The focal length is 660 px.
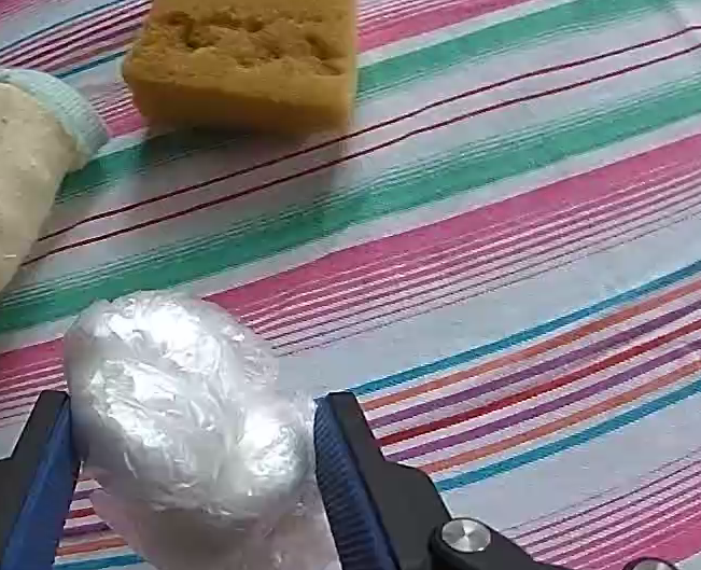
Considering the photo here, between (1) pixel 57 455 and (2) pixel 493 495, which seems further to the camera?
(2) pixel 493 495

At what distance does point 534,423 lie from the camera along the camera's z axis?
16.4 cm

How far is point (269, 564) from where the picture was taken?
12.0cm

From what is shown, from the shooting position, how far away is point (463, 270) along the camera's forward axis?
0.183 meters

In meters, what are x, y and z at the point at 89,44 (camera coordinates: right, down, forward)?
(-0.101, -0.096, 0.235)

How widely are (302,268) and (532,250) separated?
66mm

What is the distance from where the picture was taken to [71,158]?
7.69 inches

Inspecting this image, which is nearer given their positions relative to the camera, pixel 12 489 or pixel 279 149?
pixel 12 489

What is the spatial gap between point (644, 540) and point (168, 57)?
191mm

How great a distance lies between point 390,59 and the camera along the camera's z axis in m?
0.216

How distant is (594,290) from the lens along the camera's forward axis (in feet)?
0.577

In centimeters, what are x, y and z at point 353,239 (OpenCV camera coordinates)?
(0.1, -1.3, 19.0)

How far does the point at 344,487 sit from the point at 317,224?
105 millimetres

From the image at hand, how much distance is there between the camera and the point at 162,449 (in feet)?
0.351

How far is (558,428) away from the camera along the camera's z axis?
0.163 metres

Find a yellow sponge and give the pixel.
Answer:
(249, 40)

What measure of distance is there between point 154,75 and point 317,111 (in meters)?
0.051

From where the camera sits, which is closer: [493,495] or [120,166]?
[493,495]
